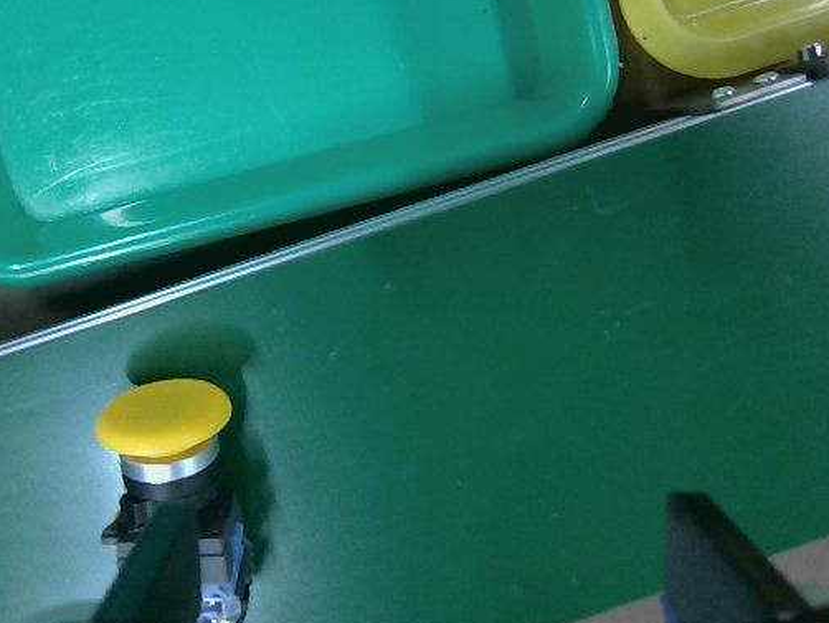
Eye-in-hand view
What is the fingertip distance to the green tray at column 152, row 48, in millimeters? 207 mm
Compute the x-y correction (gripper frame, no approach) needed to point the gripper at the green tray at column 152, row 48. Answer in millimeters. left by 95 mm, up by 114 mm
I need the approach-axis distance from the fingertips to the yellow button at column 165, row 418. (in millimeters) 65 mm
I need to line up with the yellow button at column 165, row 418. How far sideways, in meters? left by 0.072 m
